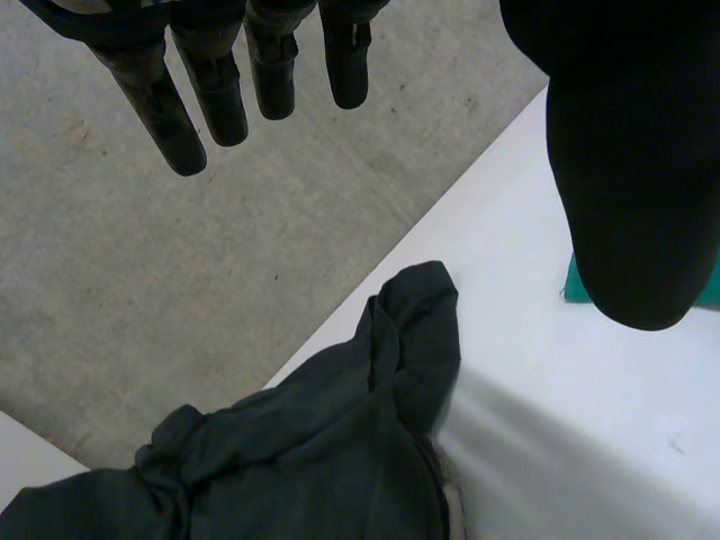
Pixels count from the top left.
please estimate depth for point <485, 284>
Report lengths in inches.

15.7

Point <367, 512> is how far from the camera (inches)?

9.2

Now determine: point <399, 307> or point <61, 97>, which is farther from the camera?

point <61, 97>

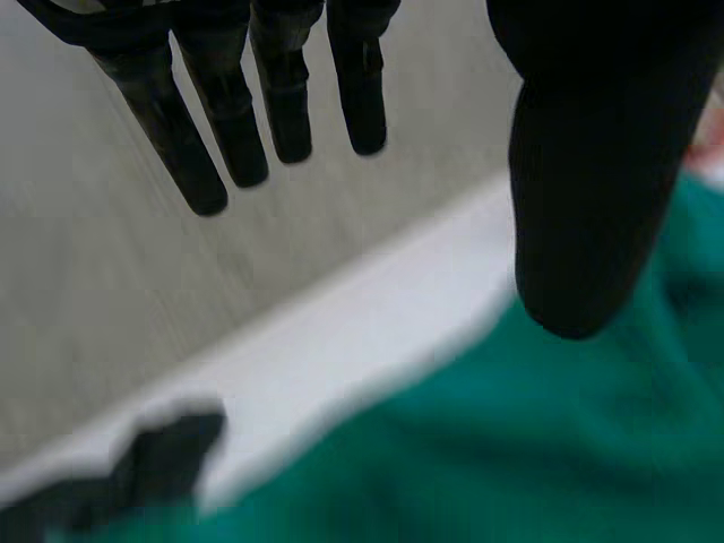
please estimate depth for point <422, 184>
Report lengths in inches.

32.9

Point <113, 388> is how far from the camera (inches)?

23.8

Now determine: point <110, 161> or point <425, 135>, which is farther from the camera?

point <425, 135>

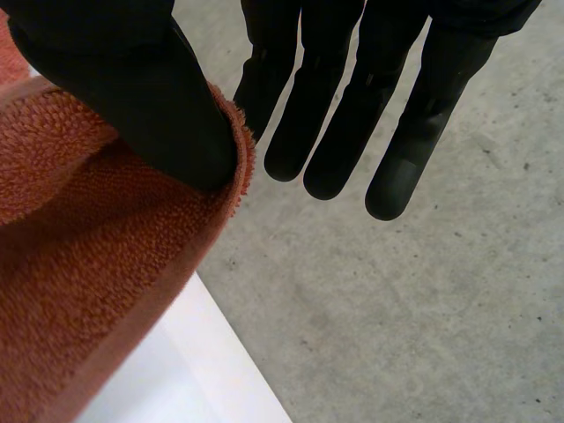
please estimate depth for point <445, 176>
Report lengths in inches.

23.4

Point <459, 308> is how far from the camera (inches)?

23.1

